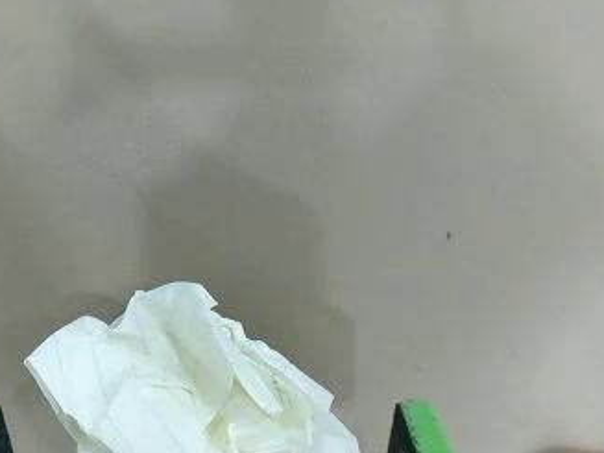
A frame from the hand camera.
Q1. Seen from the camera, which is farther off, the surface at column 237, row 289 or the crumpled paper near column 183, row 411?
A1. My answer is the surface at column 237, row 289.

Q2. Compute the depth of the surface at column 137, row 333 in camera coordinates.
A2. The camera is 13.0 centimeters from the surface at column 137, row 333.

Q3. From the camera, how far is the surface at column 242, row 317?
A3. Roughly 15.1 centimeters from the viewpoint.

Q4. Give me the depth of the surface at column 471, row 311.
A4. Roughly 15.9 centimeters from the viewpoint.

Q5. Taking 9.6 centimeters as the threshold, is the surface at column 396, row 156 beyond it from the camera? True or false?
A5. true

